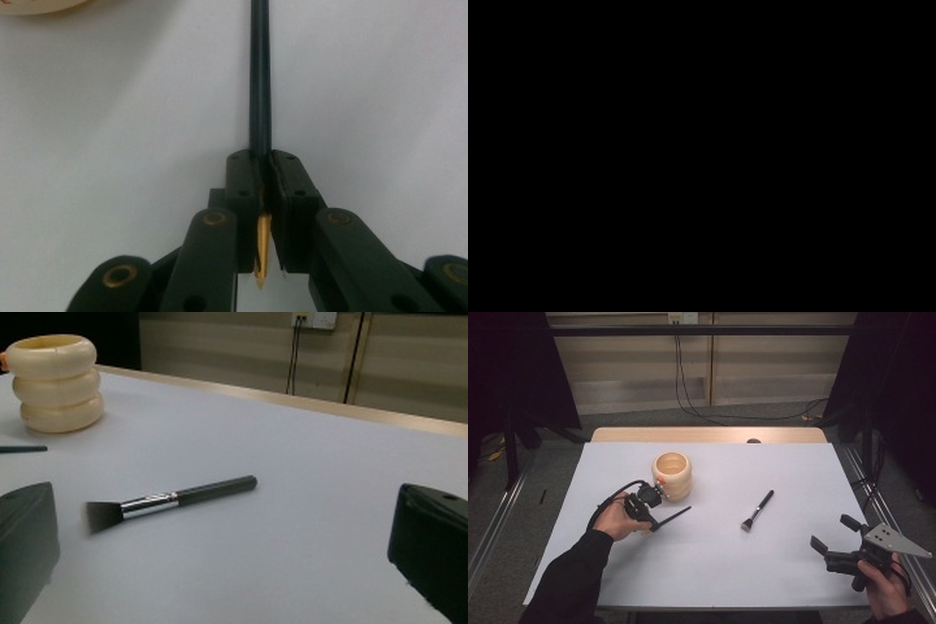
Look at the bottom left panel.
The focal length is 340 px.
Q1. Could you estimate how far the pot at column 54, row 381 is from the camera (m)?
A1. 0.377 m

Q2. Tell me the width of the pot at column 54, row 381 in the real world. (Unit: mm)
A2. 100 mm

